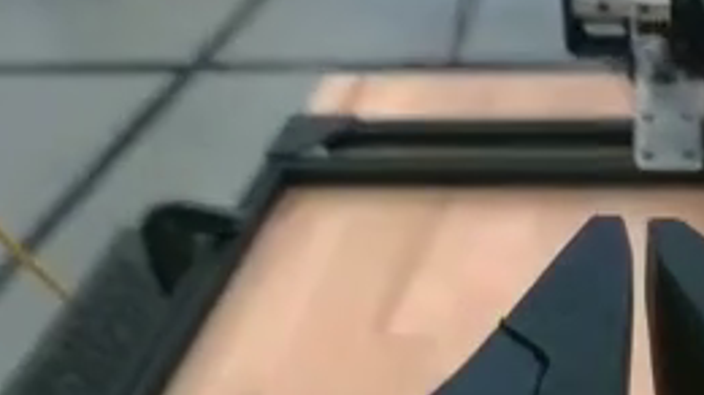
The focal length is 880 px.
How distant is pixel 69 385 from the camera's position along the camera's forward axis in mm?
634

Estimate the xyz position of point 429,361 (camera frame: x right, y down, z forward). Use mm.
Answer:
(50, 101, 558)

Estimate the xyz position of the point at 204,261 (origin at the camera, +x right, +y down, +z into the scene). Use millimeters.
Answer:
(-98, 43, 662)

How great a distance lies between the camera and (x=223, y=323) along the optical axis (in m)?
0.63

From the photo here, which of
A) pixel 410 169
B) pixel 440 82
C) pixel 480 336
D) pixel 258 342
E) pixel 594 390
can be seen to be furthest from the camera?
pixel 440 82

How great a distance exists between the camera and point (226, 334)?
617mm

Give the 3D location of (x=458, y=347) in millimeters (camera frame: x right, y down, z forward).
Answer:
(68, 94, 560)

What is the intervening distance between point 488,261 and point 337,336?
0.12 metres

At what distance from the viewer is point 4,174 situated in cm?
260.9

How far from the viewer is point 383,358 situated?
569 mm

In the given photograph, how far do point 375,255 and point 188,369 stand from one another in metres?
0.14

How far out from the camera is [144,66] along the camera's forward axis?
3017mm

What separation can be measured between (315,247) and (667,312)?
588 millimetres

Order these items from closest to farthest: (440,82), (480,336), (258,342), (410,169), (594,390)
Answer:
1. (594,390)
2. (480,336)
3. (258,342)
4. (410,169)
5. (440,82)

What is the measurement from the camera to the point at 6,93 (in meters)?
3.01

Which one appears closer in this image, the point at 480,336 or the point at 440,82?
the point at 480,336

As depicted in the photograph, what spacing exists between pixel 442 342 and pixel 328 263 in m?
0.12

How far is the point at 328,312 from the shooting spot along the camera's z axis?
61.2 centimetres

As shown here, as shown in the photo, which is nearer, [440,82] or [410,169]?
[410,169]

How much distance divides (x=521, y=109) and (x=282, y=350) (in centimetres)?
29.7

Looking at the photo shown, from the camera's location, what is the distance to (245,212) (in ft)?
2.27

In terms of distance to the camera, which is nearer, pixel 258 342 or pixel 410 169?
pixel 258 342
